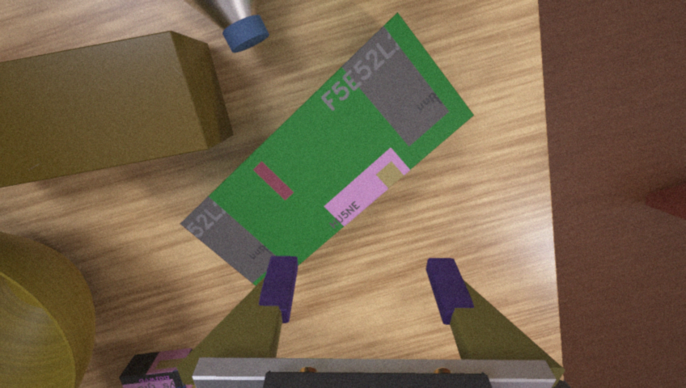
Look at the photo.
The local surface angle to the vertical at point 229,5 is 61 degrees.
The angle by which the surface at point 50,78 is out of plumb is 90 degrees.
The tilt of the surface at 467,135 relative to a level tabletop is 0 degrees.
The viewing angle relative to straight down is 19 degrees.
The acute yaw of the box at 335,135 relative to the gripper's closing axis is 43 degrees.
